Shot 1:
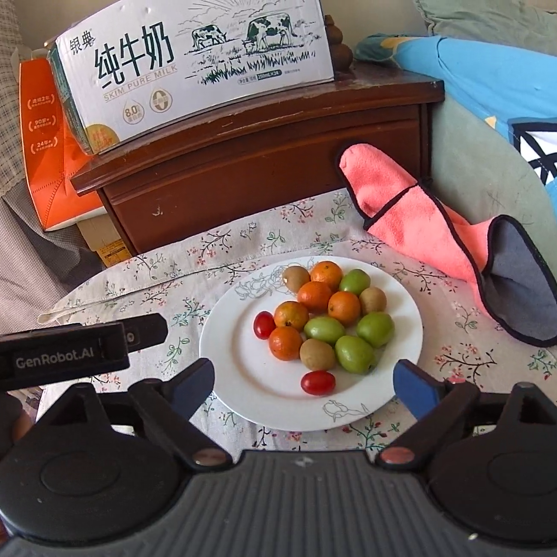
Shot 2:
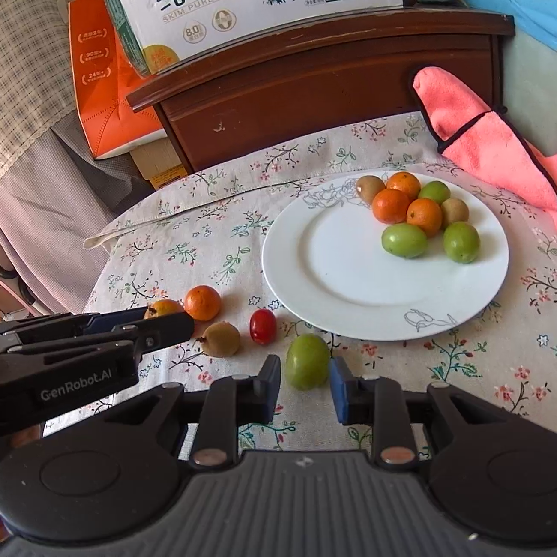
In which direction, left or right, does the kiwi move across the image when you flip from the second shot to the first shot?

right

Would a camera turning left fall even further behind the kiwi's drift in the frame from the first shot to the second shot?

no

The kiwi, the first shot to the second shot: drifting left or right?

left

